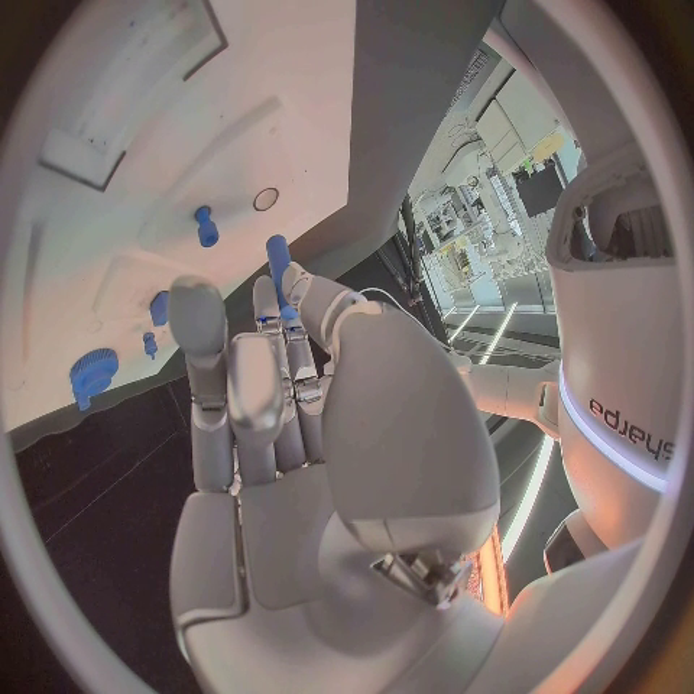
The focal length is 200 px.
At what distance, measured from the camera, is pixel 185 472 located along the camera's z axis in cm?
64.3

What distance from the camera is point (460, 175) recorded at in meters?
2.087

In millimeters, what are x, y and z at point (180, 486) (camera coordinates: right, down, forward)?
(-696, 490, 599)

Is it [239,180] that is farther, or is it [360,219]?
[360,219]

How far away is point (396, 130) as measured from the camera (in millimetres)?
150

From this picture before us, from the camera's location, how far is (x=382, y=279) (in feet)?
2.217

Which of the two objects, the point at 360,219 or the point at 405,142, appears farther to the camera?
the point at 360,219

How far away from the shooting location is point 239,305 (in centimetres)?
30.6

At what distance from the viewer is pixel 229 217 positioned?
126 millimetres

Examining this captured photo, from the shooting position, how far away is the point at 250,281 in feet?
0.851

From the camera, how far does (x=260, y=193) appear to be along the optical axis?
129 millimetres

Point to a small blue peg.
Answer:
[278,260]

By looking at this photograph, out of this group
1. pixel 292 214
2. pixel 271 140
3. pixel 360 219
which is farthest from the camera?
pixel 360 219

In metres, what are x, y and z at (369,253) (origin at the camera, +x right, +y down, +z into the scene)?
(0.095, -0.240, 0.606)

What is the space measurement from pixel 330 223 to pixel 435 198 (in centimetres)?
359.7

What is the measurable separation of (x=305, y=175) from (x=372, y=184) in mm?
123

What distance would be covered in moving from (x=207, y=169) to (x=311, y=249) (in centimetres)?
23.1

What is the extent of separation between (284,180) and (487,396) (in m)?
0.500
